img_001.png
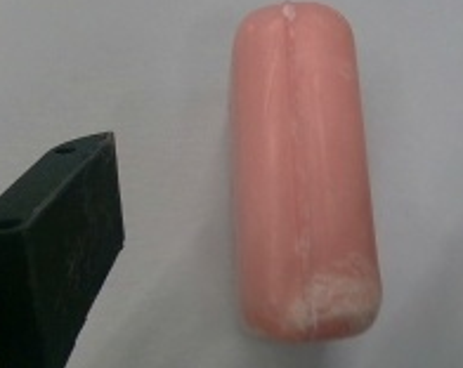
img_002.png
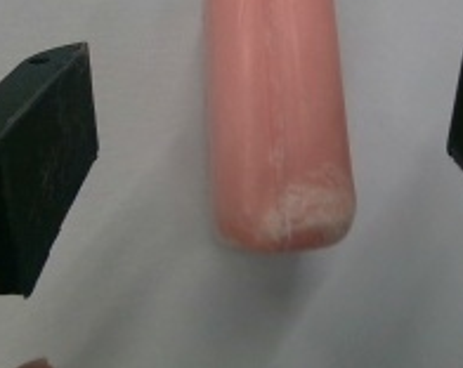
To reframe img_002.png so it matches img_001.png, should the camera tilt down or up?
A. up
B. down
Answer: A. up
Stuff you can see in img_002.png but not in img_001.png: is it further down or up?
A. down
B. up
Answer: A. down
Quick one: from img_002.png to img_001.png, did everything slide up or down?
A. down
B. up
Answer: A. down
